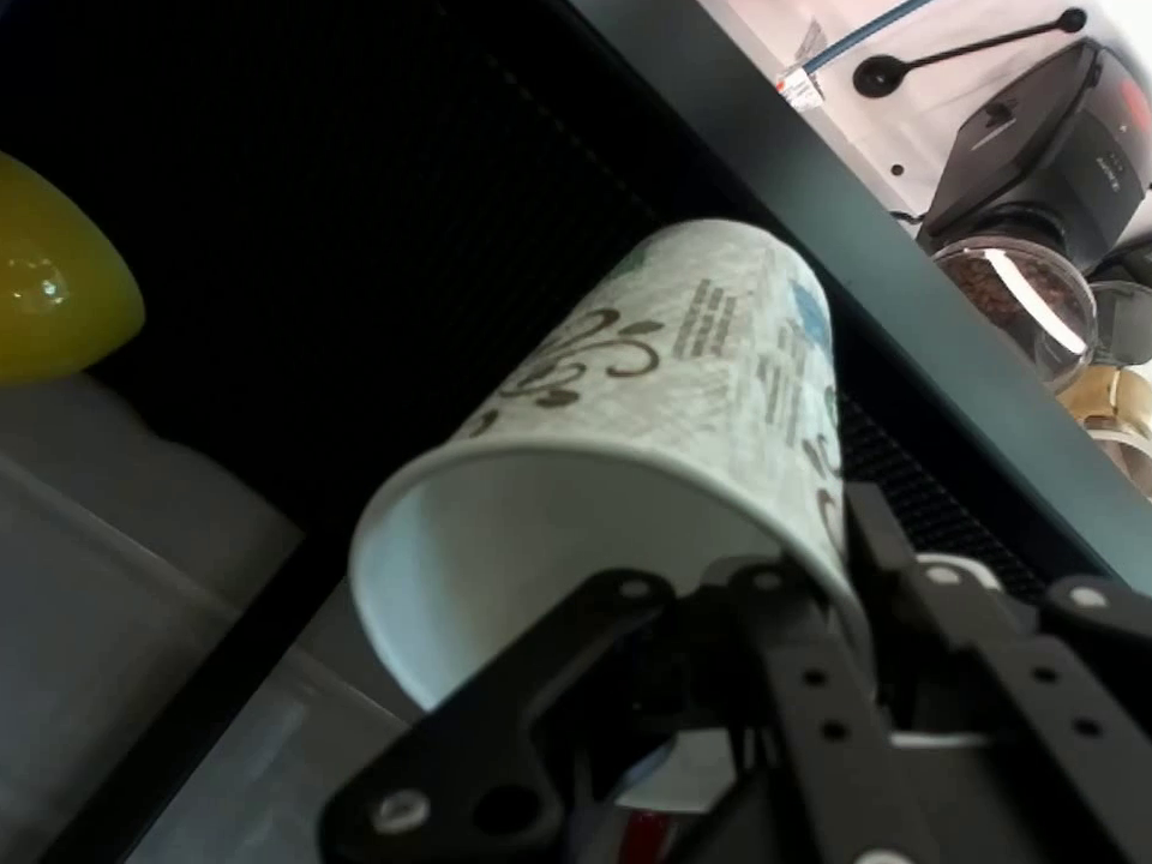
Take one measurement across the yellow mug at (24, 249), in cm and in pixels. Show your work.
Real size ≈ 8.2 cm
Opposite edges: (24, 163), (24, 382)
Size in pixels = 382 − 163 = 219 px
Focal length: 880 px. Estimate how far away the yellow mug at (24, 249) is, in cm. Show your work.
Depth = focal length × real size ÷ size in pixels = 880 × 8.2 ÷ 219 = 32.9 cm
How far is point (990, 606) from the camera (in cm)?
11.9
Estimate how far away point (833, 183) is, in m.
0.24
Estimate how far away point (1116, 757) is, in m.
0.08
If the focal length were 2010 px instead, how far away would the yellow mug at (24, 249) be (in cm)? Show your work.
Depth = focal length × real size ÷ size in pixels = 2010 × 8.2 ÷ 219 = 75.3 cm
